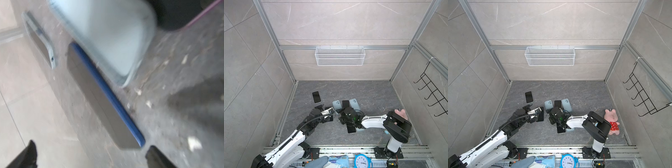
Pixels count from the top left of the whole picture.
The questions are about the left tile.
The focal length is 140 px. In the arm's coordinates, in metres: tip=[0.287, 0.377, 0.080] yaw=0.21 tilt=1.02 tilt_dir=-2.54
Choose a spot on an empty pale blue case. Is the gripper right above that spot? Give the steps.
Empty pale blue case: at (102, 17)
Spot straight below the gripper: (152, 103)
Error right in the picture ≈ -0.070 m
Error up in the picture ≈ 0.045 m
Picture right, in the arm's axes = (cos(yaw), sin(yaw)) = (cos(0.21), sin(0.21)) = (0.978, 0.208)
Picture up, in the arm's axes = (-sin(yaw), cos(yaw)) = (-0.208, 0.978)
Move = error right * picture right + error up * picture up = -0.070 * (0.978, 0.208) + 0.045 * (-0.208, 0.978) = (-0.078, 0.029) m
Target = tip + move = (0.287, 0.377) + (-0.078, 0.029) = (0.209, 0.406) m
Distance to move = sqrt((-0.078)^2 + 0.029^2) = 0.083 m
Lined up (within 0.02 m)? 0.083 >= 0.02, so no
